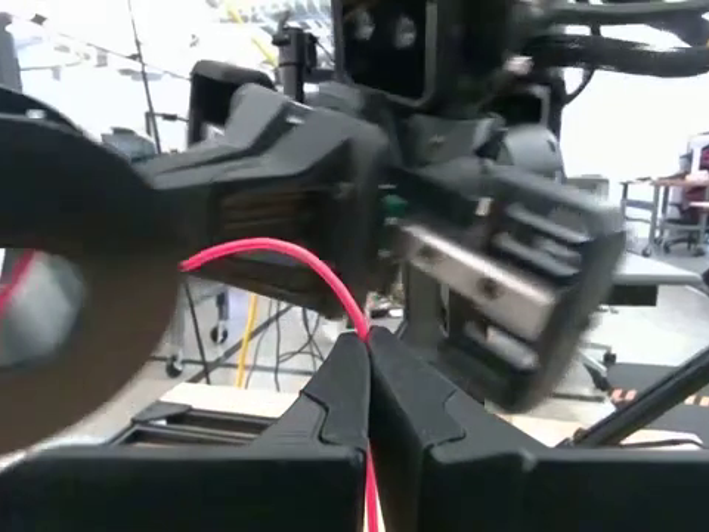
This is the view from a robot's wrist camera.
Depth estimate for the spot at <214, 348>, please.

2.957 metres.

Which one's further back, the spot at <440, 262> or the spot at <375, 39>?

The spot at <375, 39>.

Estimate how far from the lens the spot at <427, 163> is.

0.153 metres.

Measure the straight-line distance from the spot at <440, 262> to the spot at <694, 181>.

5.499 metres.

How far from the camera would you say the spot at <694, 181> is?

4.602 metres.

